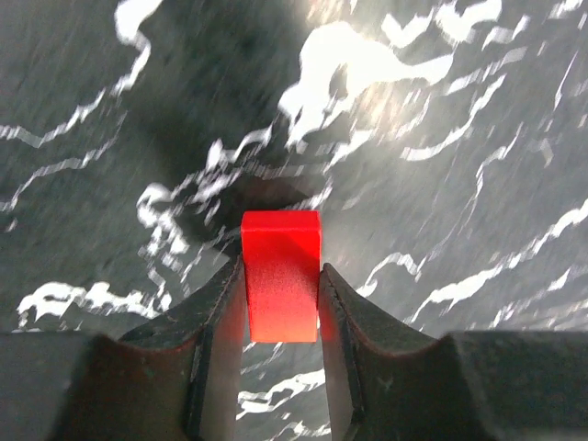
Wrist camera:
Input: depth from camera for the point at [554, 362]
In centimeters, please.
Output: 3.2cm
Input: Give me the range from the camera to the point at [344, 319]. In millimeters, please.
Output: 87mm
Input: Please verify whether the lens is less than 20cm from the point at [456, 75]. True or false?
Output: true
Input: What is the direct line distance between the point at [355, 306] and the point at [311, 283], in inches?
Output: 1.7in
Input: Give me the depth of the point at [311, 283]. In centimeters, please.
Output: 13.7cm
